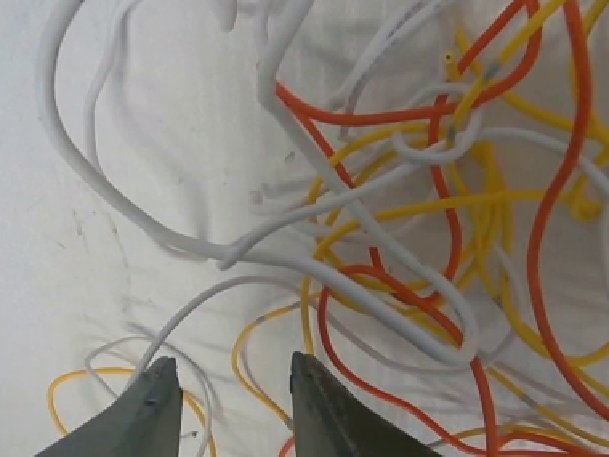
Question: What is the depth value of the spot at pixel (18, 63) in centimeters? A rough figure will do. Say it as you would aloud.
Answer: Nineteen centimetres.

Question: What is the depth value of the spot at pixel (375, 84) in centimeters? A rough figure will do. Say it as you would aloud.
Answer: Fourteen centimetres.

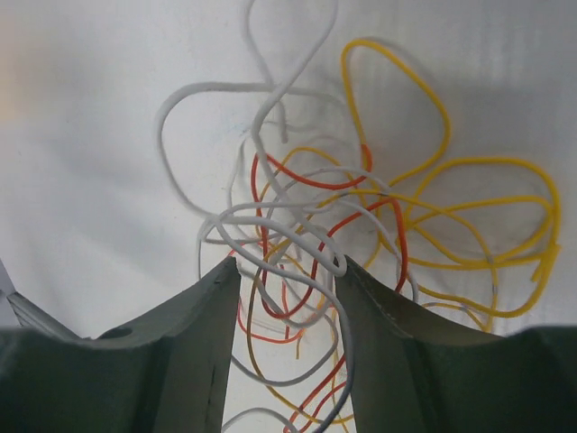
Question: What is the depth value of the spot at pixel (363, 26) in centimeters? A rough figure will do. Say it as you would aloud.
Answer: Twelve centimetres.

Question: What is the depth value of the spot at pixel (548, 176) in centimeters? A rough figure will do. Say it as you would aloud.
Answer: Eleven centimetres.

